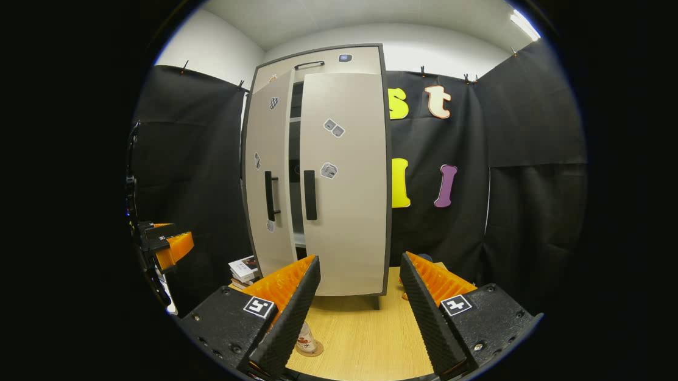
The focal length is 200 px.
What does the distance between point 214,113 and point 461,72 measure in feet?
6.150

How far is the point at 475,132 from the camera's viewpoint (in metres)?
1.053

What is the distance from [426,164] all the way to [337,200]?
0.777 metres

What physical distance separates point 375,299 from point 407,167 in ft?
2.672

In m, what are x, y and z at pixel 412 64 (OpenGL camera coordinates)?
(0.495, 1.018, -0.998)

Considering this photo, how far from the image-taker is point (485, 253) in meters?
1.093

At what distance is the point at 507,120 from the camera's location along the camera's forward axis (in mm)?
813

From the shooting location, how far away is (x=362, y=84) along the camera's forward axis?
483 mm

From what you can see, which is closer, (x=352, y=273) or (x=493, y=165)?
(x=352, y=273)

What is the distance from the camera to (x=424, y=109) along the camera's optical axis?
1.012 m

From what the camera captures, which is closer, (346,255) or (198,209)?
(346,255)

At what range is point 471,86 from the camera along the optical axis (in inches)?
39.94

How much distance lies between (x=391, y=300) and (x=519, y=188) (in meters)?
1.112

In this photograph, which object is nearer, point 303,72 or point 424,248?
point 303,72

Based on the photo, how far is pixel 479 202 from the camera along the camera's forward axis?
1109 mm

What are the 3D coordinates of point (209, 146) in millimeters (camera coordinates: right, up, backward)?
(-847, 308, -994)

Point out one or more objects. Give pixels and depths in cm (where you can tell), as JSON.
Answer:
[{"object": "table", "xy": [360, 338]}, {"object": "cabinet", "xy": [324, 173], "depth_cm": 51.6}, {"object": "books", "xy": [243, 269], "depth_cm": 70.9}, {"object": "bottle", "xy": [306, 339]}]

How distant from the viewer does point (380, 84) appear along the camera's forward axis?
0.480m
